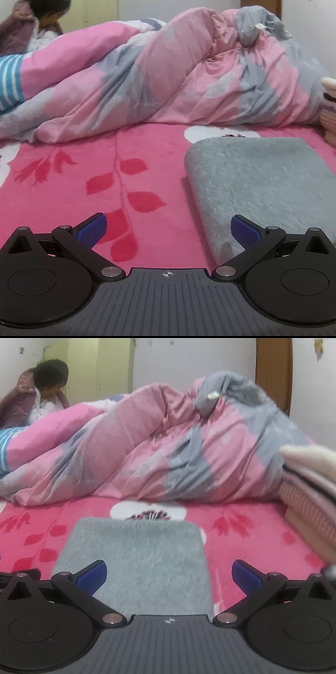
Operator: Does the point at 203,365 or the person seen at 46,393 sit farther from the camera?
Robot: The point at 203,365
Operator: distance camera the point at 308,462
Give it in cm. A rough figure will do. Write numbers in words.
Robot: Thirty-six centimetres
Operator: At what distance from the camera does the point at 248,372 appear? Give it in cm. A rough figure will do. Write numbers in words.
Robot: Two hundred eleven centimetres
